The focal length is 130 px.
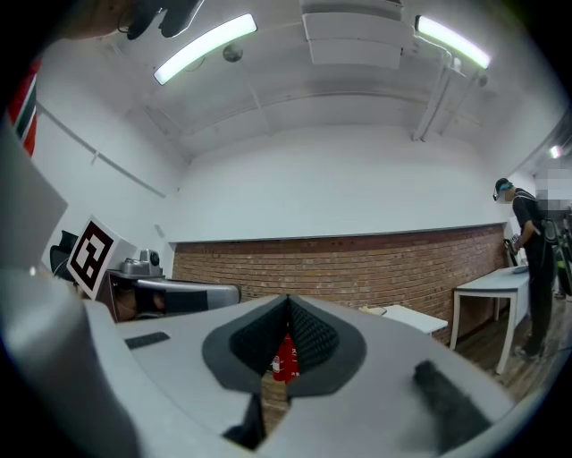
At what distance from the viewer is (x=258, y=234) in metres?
1.39

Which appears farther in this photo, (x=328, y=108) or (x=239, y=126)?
(x=239, y=126)

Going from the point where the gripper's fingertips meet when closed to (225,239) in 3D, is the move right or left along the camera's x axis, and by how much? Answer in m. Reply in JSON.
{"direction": "left", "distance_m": 0.709}

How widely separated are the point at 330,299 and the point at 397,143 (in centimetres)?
216.6

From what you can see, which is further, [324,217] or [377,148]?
[377,148]

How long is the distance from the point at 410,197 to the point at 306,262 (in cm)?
134.9

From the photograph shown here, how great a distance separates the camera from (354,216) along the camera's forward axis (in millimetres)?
1233

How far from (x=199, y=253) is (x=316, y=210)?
1.65 m

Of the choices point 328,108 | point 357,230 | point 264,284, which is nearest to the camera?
point 357,230

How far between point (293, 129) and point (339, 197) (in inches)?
54.86

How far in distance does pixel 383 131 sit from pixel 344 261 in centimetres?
195.6

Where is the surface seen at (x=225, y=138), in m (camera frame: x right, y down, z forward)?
(-1.081, -1.554, 1.969)

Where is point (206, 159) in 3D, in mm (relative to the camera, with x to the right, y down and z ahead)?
(-1480, -1244, 2096)

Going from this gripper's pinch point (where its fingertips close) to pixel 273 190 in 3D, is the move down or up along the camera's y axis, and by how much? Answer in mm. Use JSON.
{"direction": "up", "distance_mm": 490}

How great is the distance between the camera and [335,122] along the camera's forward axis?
1667 millimetres

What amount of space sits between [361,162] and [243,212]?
1.52 metres

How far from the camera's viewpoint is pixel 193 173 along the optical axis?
6.806 ft

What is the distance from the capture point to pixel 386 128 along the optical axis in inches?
59.10

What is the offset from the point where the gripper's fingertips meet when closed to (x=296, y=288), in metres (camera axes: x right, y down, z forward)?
(0.089, 0.552, 1.169)

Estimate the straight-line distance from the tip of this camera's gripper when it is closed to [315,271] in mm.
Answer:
1274

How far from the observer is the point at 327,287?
1.21 m

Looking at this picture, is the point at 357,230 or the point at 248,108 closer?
the point at 357,230

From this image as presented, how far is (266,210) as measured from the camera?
146.1cm

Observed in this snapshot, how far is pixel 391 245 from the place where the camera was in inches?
46.68

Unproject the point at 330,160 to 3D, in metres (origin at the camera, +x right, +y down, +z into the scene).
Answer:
(0.510, -0.812, 1.493)

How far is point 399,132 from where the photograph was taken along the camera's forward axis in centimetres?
142.9

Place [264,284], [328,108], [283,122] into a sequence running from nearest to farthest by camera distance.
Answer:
[264,284]
[328,108]
[283,122]
